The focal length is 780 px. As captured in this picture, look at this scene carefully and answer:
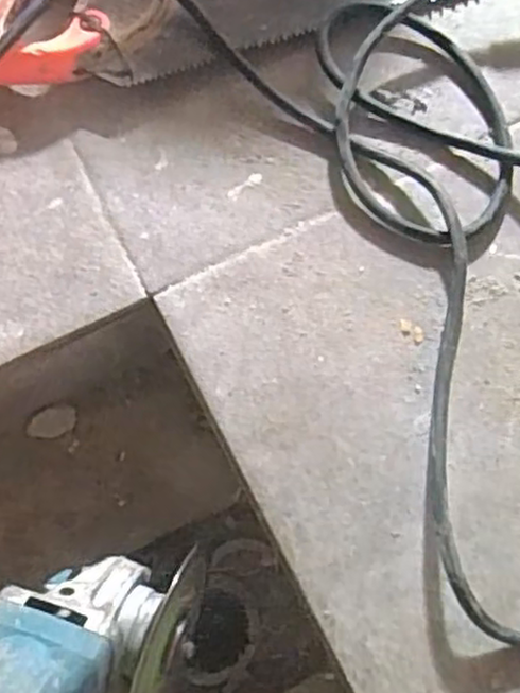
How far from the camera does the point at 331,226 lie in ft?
1.405

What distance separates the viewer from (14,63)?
1.459 ft

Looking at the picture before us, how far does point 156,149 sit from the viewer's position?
17.72 inches

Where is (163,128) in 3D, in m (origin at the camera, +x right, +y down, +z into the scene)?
(-0.055, -0.127, 0.453)

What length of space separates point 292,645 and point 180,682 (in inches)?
2.54

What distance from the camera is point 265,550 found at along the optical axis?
472 millimetres

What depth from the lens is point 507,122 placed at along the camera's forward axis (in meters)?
0.448

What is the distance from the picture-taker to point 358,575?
14.29 inches

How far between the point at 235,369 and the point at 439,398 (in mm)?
103

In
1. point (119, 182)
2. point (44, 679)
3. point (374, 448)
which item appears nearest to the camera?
point (44, 679)

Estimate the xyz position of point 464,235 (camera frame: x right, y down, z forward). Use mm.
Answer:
(110, -60, 414)

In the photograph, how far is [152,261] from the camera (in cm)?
42.6

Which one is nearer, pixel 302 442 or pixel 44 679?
pixel 44 679

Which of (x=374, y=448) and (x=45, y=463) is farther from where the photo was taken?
(x=45, y=463)

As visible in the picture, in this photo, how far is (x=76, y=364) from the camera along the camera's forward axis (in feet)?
1.483

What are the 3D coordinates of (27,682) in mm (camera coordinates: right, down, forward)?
(-97, 140, 340)

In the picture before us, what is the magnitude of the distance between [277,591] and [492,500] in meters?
0.153

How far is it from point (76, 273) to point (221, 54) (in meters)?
0.154

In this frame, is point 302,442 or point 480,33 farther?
point 480,33

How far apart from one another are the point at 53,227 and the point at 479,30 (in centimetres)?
28.4

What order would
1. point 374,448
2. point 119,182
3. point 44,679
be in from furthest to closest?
point 119,182 → point 374,448 → point 44,679

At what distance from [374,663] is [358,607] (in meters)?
0.024

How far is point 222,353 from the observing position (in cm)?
40.3
